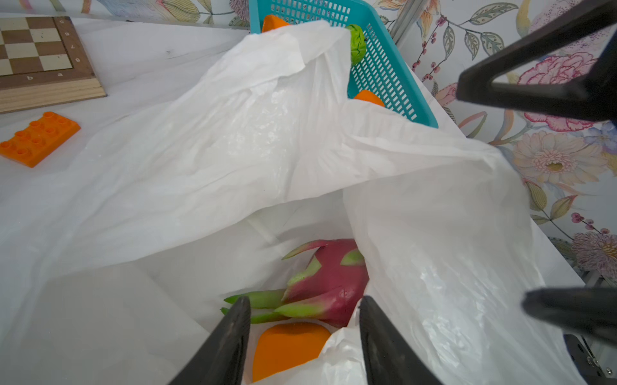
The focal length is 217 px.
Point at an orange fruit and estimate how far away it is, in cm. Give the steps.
Pixel: (287, 347)
Edges: (254, 358), (328, 329)
Size in the image = √((328 - 254)² + (358 - 329)²) = 79 px
Physical size ≈ 6.6 cm
Depth = focal length × physical size / size in the image = 217 × 6.6 / 79 = 18.1 cm
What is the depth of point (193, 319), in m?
0.212
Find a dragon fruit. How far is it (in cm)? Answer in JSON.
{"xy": [329, 286], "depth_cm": 20.1}
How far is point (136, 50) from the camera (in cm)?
35.2
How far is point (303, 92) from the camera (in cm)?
14.6
